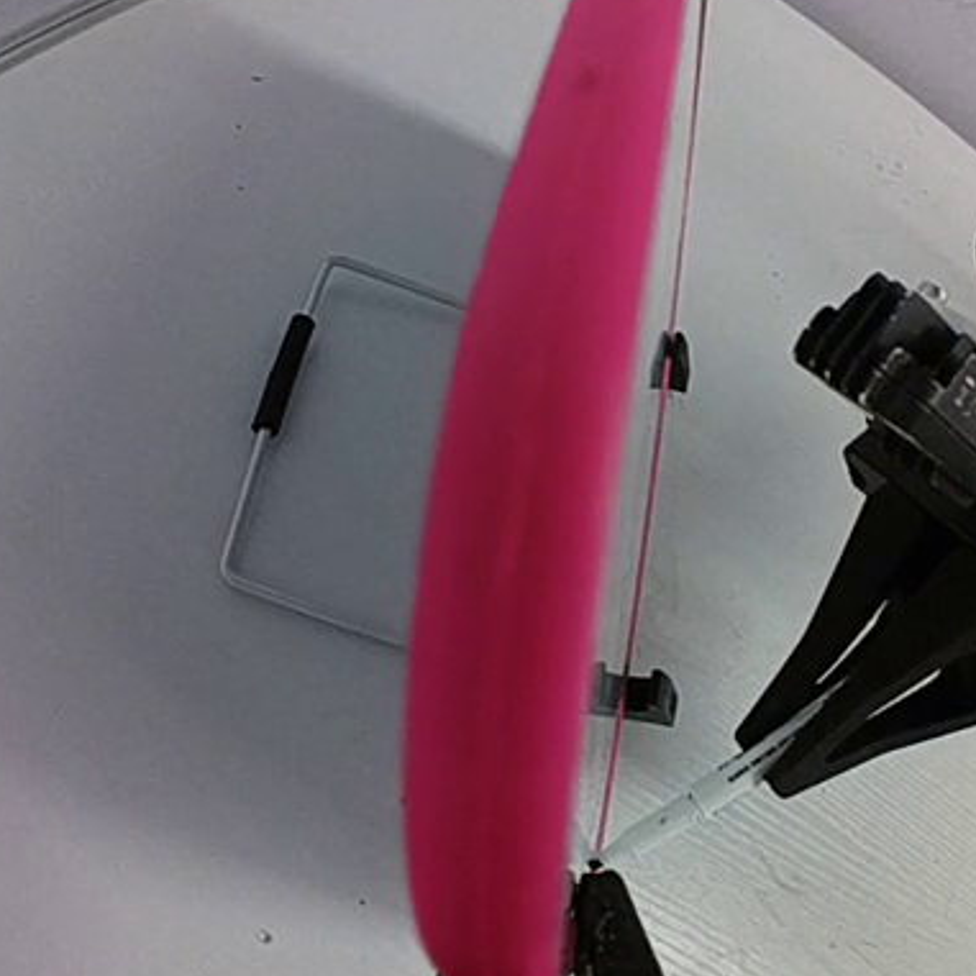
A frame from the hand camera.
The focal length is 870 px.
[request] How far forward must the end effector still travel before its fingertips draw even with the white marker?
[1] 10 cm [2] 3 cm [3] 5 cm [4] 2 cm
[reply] 1
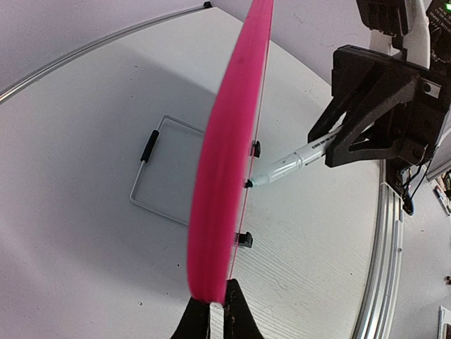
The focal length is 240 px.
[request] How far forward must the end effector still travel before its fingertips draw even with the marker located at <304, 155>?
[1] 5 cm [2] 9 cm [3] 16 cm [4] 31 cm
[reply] 1
